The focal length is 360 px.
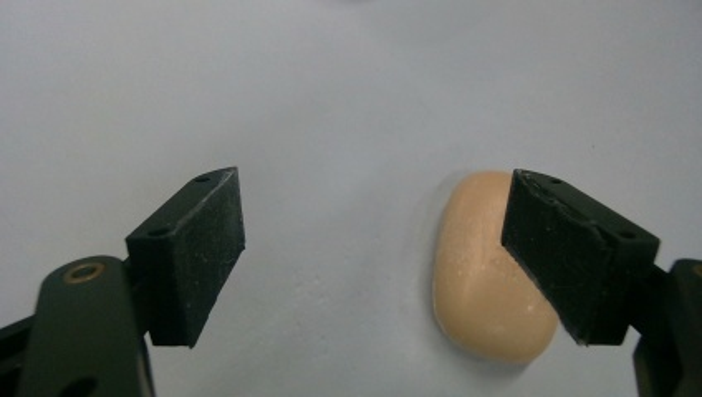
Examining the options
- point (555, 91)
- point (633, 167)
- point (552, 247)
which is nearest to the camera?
point (552, 247)

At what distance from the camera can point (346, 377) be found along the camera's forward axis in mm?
155

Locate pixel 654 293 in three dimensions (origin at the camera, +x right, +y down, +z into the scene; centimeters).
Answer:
(5.8, 1.8, 6.8)

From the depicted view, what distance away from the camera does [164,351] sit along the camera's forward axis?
154 millimetres

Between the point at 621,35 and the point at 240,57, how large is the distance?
0.930ft

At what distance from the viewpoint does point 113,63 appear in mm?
224

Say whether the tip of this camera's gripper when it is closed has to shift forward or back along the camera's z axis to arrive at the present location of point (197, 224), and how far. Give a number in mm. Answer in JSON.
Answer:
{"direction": "back", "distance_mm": 27}

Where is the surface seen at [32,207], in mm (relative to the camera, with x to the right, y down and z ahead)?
(-159, 4, 178)

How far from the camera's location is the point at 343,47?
0.807 feet

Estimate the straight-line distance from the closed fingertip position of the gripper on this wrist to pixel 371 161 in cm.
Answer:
10.0

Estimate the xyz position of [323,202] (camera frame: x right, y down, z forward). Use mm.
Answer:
(-15, 2, 192)

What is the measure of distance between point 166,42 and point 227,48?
0.133 feet

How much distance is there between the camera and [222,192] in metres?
0.094

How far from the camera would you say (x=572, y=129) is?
228 millimetres

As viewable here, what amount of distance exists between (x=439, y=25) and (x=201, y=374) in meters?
0.265

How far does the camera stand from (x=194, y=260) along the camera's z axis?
79 mm

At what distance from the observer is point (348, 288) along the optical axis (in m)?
0.173

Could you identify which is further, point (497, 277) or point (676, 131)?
point (676, 131)

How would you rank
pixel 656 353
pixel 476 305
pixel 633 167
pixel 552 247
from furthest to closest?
pixel 633 167, pixel 476 305, pixel 552 247, pixel 656 353

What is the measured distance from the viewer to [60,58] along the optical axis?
0.730 feet

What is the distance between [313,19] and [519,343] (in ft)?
0.782

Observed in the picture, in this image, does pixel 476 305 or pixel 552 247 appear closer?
pixel 552 247

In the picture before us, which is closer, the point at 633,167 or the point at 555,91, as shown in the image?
the point at 633,167

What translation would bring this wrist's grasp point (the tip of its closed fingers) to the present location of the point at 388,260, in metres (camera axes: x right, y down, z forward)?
(0.014, 0.036, 0.073)

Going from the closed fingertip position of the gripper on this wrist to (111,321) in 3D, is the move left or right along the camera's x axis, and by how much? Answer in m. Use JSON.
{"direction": "left", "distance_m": 0.044}

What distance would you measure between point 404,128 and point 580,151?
0.362ft

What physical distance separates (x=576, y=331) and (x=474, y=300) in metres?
0.075
